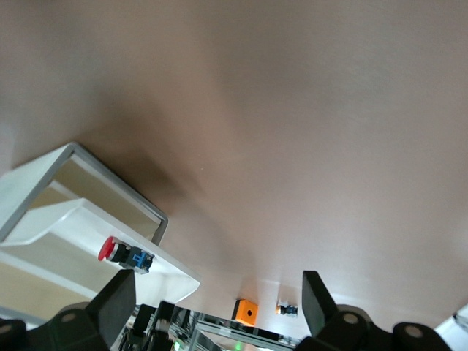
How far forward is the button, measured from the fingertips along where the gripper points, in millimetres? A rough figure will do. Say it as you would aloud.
Two hundred sixty-nine millimetres

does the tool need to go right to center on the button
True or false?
False

